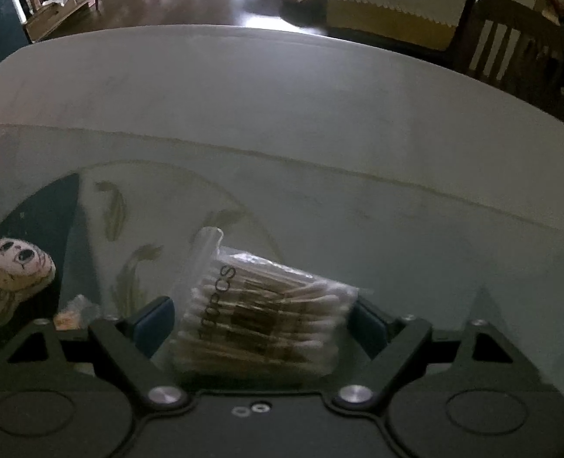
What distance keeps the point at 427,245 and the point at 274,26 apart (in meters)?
2.054

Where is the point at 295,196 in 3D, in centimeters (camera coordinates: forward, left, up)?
(19.6, -0.8, 2.0)

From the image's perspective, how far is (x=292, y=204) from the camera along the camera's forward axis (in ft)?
0.634

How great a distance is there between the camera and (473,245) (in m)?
0.185

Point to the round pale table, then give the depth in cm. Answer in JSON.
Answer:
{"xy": [268, 103], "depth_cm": 23.8}

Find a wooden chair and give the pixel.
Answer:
[529, 47]

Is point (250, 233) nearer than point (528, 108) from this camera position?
Yes

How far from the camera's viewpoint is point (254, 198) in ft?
0.639

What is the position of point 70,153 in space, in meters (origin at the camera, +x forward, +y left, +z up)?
(0.211, 0.167, 0.060)

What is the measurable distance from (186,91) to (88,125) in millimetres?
89

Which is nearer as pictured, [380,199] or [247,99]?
[380,199]

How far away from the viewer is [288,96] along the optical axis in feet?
0.801

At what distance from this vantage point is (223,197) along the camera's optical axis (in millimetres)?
194

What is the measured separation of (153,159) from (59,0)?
2.624 meters

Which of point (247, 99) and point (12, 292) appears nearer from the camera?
point (12, 292)

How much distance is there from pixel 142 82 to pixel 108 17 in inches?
102.99

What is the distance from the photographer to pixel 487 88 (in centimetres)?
28.1

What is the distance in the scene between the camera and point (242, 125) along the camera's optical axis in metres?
0.225

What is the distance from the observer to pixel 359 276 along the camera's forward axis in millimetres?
173
